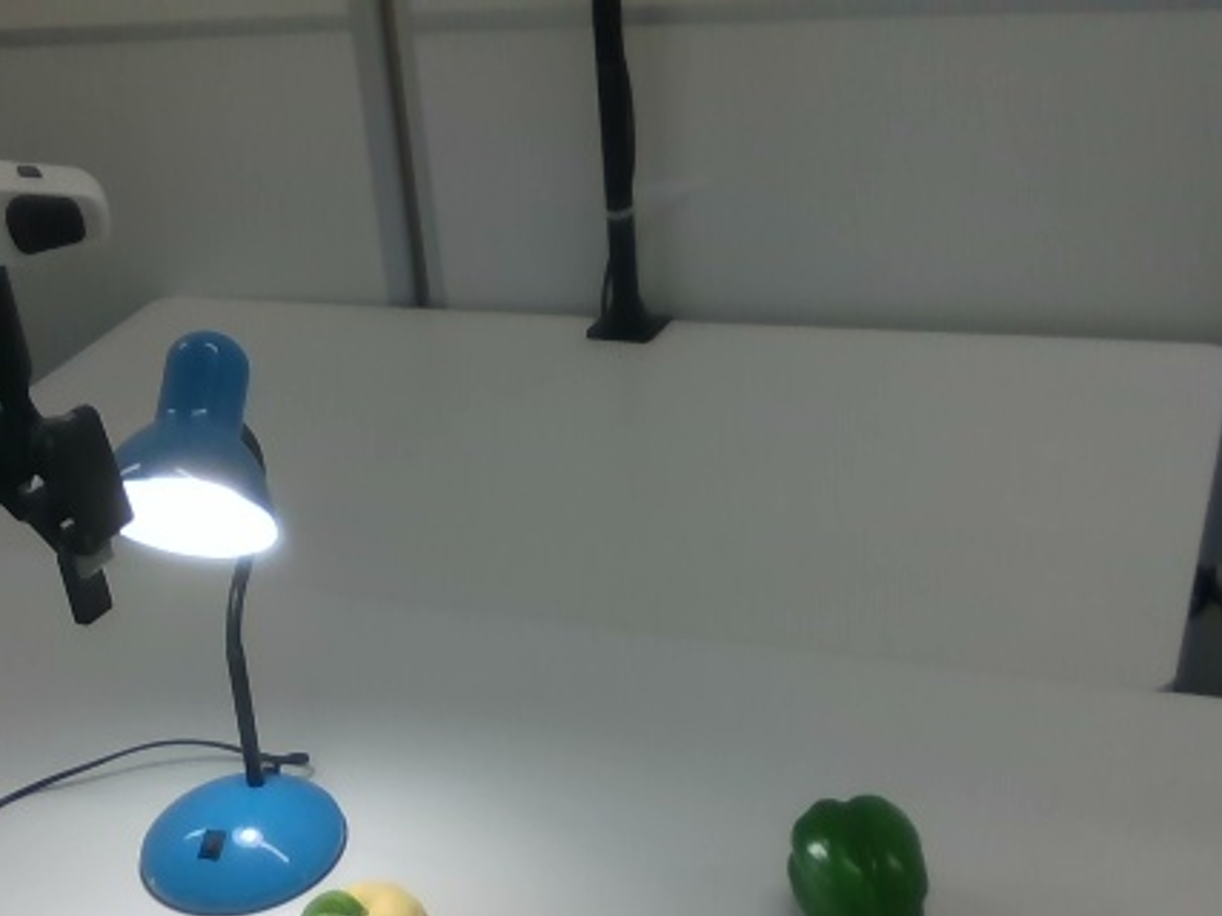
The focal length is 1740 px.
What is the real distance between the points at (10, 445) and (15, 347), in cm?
4.4
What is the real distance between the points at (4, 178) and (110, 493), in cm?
14.4
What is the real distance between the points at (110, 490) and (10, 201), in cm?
13.4
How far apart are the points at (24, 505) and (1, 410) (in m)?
0.044
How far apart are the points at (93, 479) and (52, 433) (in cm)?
2.9
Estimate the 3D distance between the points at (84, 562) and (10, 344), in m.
0.104
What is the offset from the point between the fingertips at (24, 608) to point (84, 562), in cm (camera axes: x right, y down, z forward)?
3.9, -1.9, -4.9
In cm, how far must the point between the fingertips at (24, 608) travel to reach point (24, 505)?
7.8
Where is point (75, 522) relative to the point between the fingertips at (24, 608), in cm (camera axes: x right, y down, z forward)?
3.9, -3.6, -6.7
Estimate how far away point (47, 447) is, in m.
0.773
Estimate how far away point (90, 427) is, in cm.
78.2
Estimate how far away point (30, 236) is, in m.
0.749
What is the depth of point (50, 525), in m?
0.798
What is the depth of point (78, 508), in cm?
78.3
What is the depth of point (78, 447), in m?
0.777
